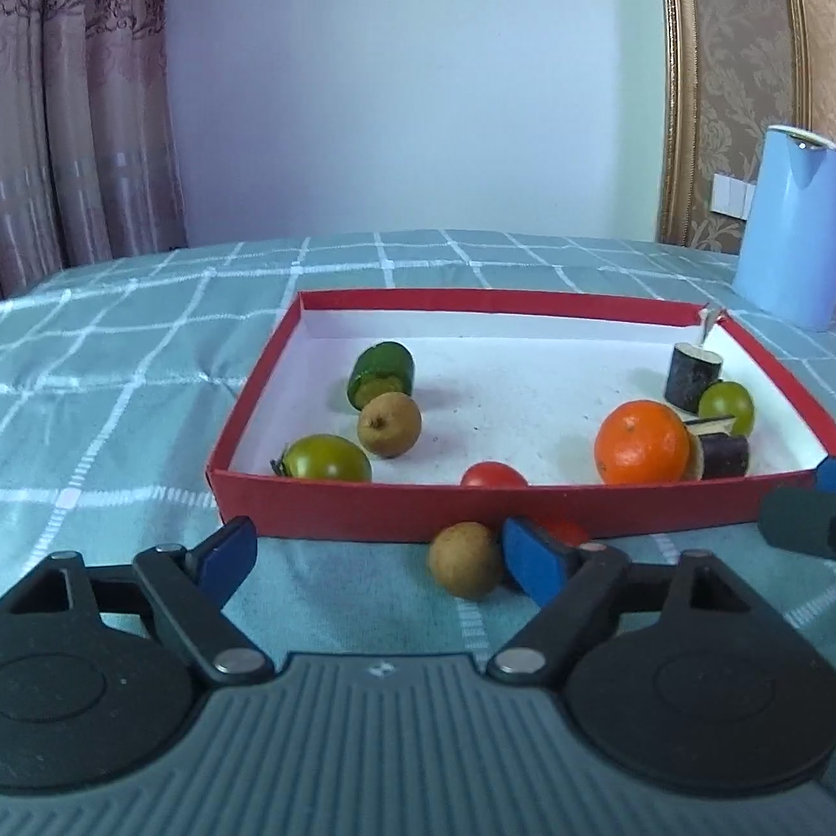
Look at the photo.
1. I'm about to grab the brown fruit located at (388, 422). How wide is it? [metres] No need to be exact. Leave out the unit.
0.03
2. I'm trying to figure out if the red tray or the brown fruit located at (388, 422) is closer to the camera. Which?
brown fruit
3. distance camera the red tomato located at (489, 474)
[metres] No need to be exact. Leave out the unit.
0.18
